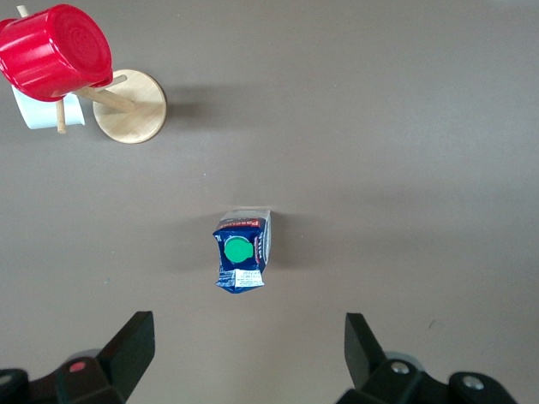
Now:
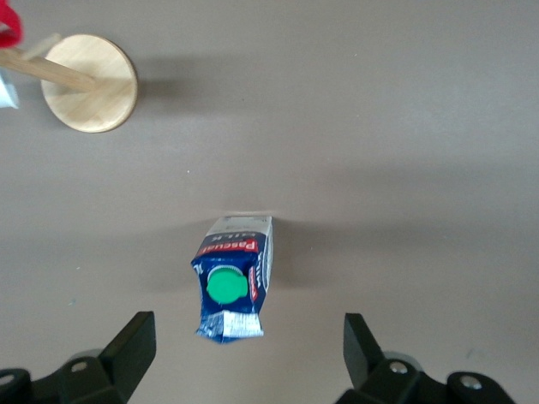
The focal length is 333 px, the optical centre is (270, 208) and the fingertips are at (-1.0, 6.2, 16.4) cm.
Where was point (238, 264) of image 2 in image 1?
[246, 235]
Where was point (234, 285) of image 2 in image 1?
[243, 249]
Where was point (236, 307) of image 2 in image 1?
[244, 266]
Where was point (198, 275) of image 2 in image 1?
[217, 242]
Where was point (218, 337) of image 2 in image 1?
[231, 288]
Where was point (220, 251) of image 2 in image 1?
[233, 226]
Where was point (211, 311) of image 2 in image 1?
[226, 268]
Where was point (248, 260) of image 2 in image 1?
[254, 232]
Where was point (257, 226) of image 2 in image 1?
[259, 215]
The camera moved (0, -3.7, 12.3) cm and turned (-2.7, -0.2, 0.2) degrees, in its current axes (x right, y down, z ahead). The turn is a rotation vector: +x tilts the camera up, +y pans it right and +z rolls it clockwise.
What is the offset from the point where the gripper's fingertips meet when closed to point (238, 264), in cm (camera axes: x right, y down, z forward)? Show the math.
Same point in image 1: (246, 235)
Lens distortion: small
Corrected for the turn = (246, 235) rotated by (2.7, 0.2, -0.2) degrees = (247, 219)
Disparity in y = 219 − 264 = -45 px
Pixels from centre = 219 − 208 = 11 px
Depth = (focal length × move down − pixels from centre × move ahead) ÷ disparity = (333 × (-3.7) − 11 × 12.3) ÷ (-45) = (-1232.1 − 135.3) ÷ (-45) = -1367.4 ÷ (-45) = 30.4 cm
Right of the camera = (x − centre x) × depth ÷ focal length = (238 − 270) × 30.4 ÷ 333 = -2.9 cm
Down from the camera = (y − centre y) × depth ÷ focal length = (264 − 208) × 30.4 ÷ 333 = 5.1 cm
From the fingertips = (right, down, depth) − fingertips = (-2.9, 5.1, 30.4) − (-1.0, 6.2, 16.4) = (-1.9, -1.1, 14.0) cm
Between the fingers? no
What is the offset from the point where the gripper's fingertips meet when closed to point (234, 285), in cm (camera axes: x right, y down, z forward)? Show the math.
Same point in image 1: (243, 249)
Lens distortion: small
Corrected for the turn = (243, 249) rotated by (2.7, 0.2, -0.2) degrees = (244, 233)
Disparity in y = 233 − 285 = -52 px
Pixels from centre = 233 − 208 = 25 px
Depth = (focal length × move down − pixels from centre × move ahead) ÷ disparity = (333 × (-3.7) − 25 × 12.3) ÷ (-52) = (-1232.1 − 307.5) ÷ (-52) = -1539.6 ÷ (-52) = 29.6 cm
Right of the camera = (x − centre x) × depth ÷ focal length = (234 − 270) × 29.6 ÷ 333 = -3.2 cm
Down from the camera = (y − centre y) × depth ÷ focal length = (285 − 208) × 29.6 ÷ 333 = 6.8 cm
From the fingertips = (right, down, depth) − fingertips = (-3.2, 6.8, 29.6) − (-1.0, 6.2, 16.4) = (-2.2, 0.6, 13.2) cm
Between the fingers? no
